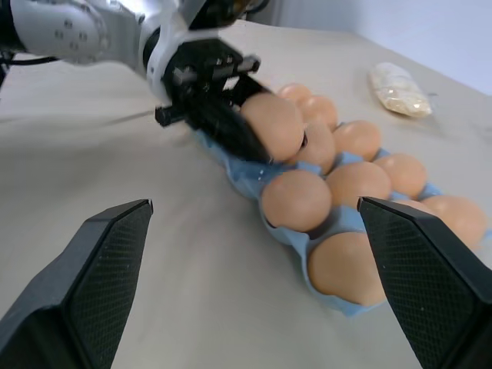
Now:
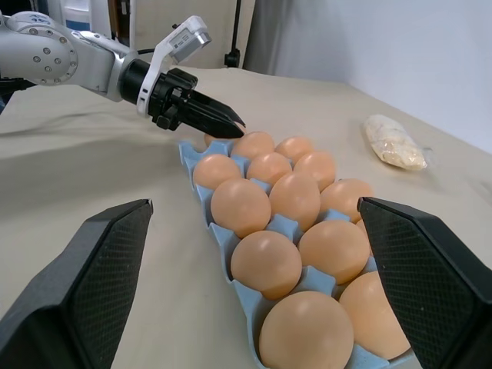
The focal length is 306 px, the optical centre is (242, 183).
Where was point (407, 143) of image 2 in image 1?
[413, 89]
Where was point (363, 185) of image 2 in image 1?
[367, 129]
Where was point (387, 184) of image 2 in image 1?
[391, 131]
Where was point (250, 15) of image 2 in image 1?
out of view
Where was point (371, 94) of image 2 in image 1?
[378, 41]
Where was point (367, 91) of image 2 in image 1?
[374, 38]
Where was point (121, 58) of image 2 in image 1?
moved
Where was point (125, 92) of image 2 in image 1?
moved
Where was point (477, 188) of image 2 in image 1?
[480, 133]
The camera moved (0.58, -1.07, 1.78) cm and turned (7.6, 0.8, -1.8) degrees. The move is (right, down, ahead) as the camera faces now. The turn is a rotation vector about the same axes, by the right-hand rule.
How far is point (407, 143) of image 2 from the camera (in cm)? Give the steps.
Same point in image 1: (413, 89)
Lens distortion: small
Corrected for the turn = (413, 89) rotated by (-7.6, -0.8, 1.8) degrees = (405, 138)
Shift in y = 138 - 143 = -5 px, too small to triangulate
Estimated depth: about 43.2 cm
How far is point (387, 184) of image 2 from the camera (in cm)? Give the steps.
Same point in image 1: (391, 131)
Lens distortion: small
Corrected for the turn = (391, 131) rotated by (-7.6, -0.8, 1.8) degrees = (385, 177)
Shift in y = 177 - 184 = -7 px, too small to triangulate
Estimated depth: about 38.7 cm
